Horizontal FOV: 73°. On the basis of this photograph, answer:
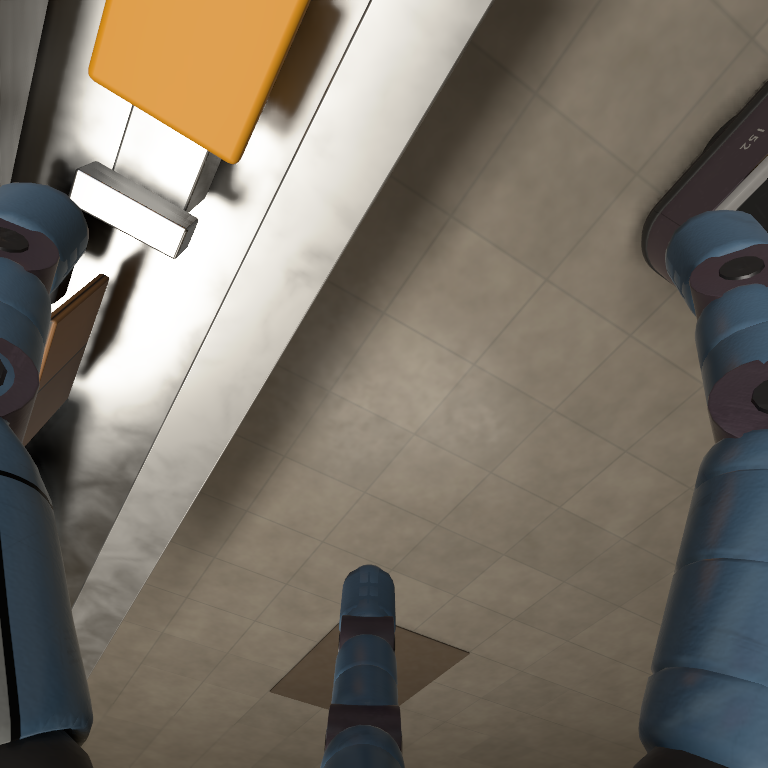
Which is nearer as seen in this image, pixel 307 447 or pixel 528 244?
pixel 528 244

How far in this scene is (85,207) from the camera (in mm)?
319

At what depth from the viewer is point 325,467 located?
1.678 m

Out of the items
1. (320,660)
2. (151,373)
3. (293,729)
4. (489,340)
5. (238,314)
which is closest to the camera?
(238,314)

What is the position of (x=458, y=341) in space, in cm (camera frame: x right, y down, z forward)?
(20.4, -11.6, 141.3)

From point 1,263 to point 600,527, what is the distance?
1998mm

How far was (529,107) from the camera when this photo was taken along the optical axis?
3.594 ft

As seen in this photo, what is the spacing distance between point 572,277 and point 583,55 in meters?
0.480

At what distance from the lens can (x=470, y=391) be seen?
150.5 centimetres

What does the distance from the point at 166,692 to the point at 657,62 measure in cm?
306.9

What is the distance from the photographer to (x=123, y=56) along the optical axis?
0.916ft

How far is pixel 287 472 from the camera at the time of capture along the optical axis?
1692 millimetres

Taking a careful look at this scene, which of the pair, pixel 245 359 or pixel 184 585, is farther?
pixel 184 585

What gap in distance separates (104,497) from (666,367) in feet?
4.670

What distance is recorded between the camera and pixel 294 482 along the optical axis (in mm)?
1717

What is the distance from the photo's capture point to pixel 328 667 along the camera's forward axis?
2355 millimetres

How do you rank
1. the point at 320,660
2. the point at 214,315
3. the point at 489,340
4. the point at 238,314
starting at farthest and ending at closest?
1. the point at 320,660
2. the point at 489,340
3. the point at 214,315
4. the point at 238,314

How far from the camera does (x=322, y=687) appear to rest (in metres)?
2.457

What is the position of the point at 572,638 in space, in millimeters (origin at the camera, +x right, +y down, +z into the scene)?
(810, 1093, 2217)

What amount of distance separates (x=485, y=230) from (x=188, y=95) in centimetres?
103.8

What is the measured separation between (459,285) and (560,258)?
255 millimetres

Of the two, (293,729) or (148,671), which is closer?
(148,671)

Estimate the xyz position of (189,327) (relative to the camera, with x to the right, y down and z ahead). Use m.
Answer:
(-0.170, -0.049, 0.451)
